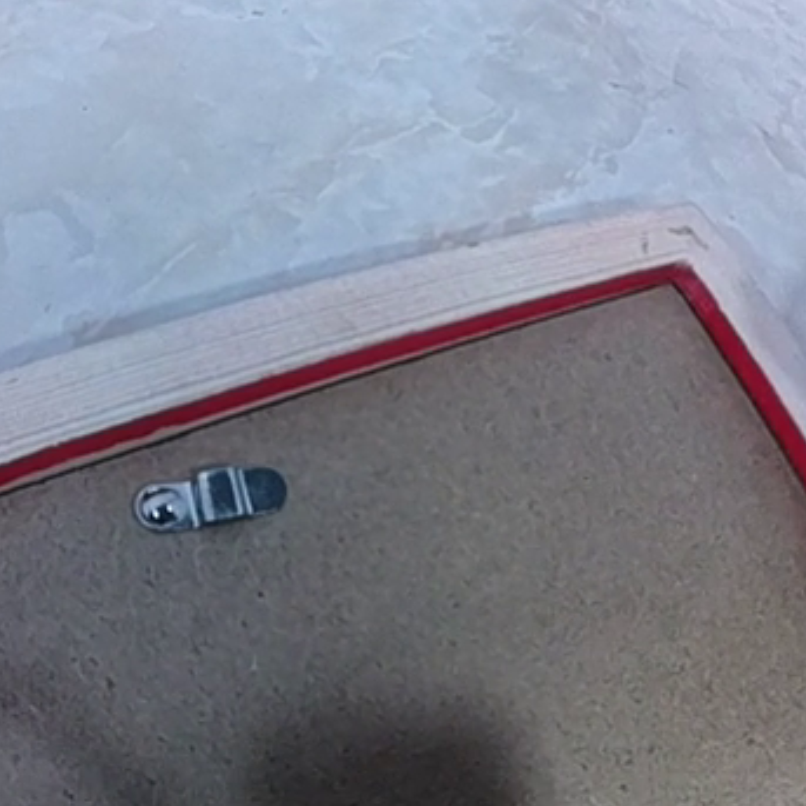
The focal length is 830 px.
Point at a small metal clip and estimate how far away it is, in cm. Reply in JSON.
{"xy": [224, 492], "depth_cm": 12.8}
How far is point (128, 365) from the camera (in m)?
0.14
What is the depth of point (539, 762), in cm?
12.1
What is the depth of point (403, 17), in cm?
20.9
